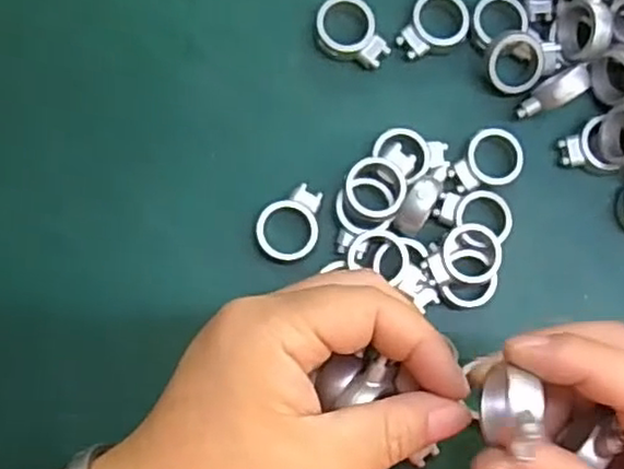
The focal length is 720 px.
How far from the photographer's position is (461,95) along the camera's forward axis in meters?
0.33

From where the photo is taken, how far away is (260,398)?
205 mm

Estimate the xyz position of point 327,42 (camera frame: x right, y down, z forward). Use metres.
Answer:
(0.008, -0.083, 0.322)

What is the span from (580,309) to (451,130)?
101 mm

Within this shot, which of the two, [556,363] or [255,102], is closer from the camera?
[556,363]

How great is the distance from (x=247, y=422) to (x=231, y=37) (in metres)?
0.19

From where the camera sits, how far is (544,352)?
0.20 meters

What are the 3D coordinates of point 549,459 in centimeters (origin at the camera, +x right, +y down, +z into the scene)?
(7.2, 6.8, 20.7)

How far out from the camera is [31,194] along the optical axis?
32.1 cm

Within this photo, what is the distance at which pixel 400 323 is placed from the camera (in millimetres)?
217

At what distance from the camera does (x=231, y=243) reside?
311 millimetres

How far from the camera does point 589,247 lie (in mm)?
323

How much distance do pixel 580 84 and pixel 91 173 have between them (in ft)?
0.70

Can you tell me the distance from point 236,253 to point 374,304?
10.7 cm

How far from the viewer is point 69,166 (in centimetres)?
32.2

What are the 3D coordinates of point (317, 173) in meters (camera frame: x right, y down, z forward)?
(0.003, -0.026, 0.317)

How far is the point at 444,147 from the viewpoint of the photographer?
0.32 metres

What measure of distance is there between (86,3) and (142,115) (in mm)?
55

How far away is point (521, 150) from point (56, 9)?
210mm

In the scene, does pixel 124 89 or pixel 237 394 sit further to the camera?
pixel 124 89

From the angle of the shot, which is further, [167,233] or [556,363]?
[167,233]
